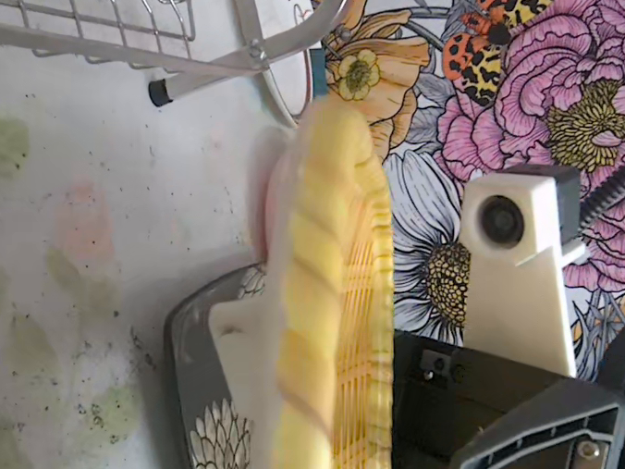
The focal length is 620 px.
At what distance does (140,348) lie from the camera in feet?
1.155

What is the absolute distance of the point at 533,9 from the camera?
2.537 ft

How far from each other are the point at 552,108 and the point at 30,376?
66.6cm

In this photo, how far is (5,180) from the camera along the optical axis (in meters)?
0.280

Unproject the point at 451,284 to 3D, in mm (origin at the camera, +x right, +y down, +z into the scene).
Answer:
(173, 61, 790)

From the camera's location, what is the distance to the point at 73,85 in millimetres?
339

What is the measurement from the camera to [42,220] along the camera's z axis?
29.8cm

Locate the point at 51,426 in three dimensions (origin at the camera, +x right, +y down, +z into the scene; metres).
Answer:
(-0.121, 0.084, 0.278)

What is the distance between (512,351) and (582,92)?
0.563m

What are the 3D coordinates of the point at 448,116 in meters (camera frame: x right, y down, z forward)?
(0.169, -0.137, 0.801)

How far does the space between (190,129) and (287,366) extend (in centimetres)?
39.9

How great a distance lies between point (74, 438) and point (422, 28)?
0.678 m

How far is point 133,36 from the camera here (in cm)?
40.4

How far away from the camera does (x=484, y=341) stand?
11.10 inches

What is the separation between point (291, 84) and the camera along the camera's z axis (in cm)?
66.6

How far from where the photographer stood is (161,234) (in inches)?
15.53

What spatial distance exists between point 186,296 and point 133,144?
9.7 cm

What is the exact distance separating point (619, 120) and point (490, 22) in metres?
0.189
